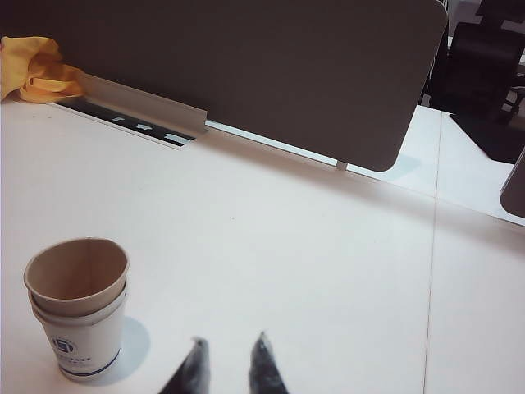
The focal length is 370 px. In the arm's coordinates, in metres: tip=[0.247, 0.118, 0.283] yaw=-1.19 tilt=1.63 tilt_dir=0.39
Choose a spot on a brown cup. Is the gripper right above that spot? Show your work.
Brown cup: pixel (74, 278)
Where the gripper would land: below the picture
Offset right in the picture ≈ -0.147 m
Offset up in the picture ≈ 0.197 m
Picture right, in the arm's axes = (cos(yaw), sin(yaw)) = (cos(-1.19), sin(-1.19)) = (0.372, -0.928)
Picture up, in the arm's axes = (-sin(yaw), cos(yaw)) = (0.928, 0.372)
Move = offset right × picture right + offset up × picture up = -0.147 × (0.372, -0.928) + 0.197 × (0.928, 0.372) = (0.128, 0.210) m
New position = tip + move = (0.247, 0.118) + (0.128, 0.210) = (0.375, 0.328) m
Distance to move = √(0.128² + 0.210²) = 0.246 m
Lined up (within 0.02 m)? 0.246 ≥ 0.02, so no
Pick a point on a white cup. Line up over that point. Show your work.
White cup: pixel (84, 342)
Where the gripper would land: below the picture
Offset right in the picture ≈ -0.117 m
Offset up in the picture ≈ 0.145 m
Picture right, in the arm's axes = (cos(yaw), sin(yaw)) = (cos(-1.19), sin(-1.19)) = (0.372, -0.928)
Picture up, in the arm's axes = (-sin(yaw), cos(yaw)) = (0.928, 0.372)
Move = offset right × picture right + offset up × picture up = -0.117 × (0.372, -0.928) + 0.145 × (0.928, 0.372) = (0.091, 0.163) m
New position = tip + move = (0.247, 0.118) + (0.091, 0.163) = (0.338, 0.281) m
Distance to move = √(0.091² + 0.163²) = 0.187 m
Lined up before moving (within 0.02 m)? 0.187 ≥ 0.02, so no
